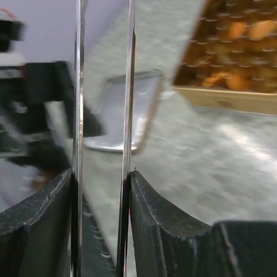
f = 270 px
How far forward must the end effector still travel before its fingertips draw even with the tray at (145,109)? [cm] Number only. 31.6
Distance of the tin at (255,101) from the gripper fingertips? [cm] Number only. 28.9
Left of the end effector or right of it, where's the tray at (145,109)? right
